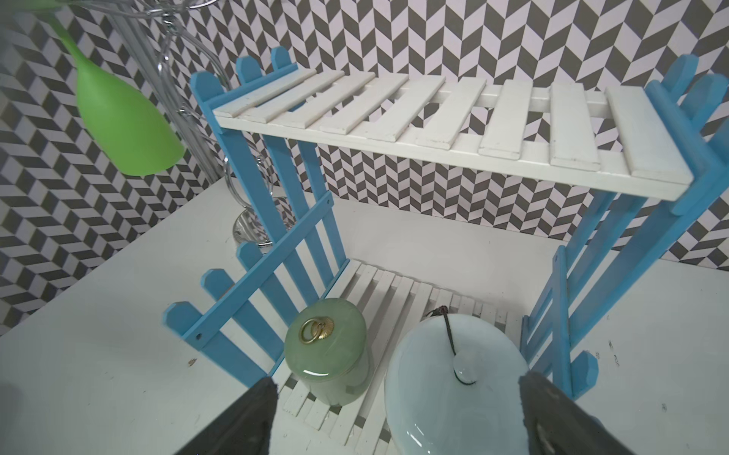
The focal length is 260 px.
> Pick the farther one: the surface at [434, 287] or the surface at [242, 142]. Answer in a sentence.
The surface at [434, 287] is deeper.
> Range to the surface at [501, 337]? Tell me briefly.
Somewhere near 0.210 m.
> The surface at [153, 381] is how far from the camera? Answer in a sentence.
The depth is 0.329 m.
